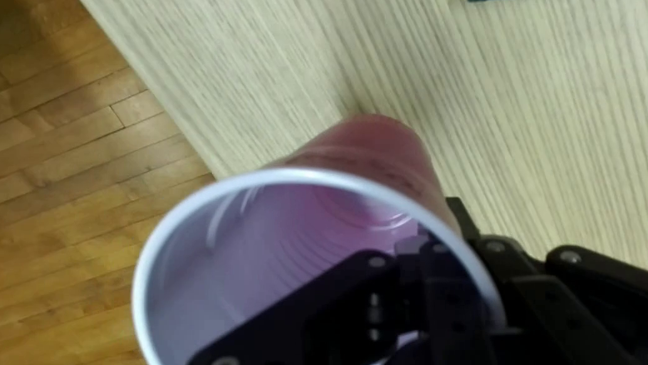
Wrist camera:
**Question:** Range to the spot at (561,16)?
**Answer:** I'd say 0.214 m.

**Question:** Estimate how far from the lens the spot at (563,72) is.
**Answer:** That's 0.226 m.

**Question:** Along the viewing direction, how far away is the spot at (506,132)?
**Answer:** Approximately 0.246 m.

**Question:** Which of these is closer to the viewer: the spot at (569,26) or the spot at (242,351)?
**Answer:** I'd say the spot at (242,351).

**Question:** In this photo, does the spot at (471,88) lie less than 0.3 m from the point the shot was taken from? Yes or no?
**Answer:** yes

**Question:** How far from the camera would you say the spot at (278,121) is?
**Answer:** About 0.258 m from the camera.

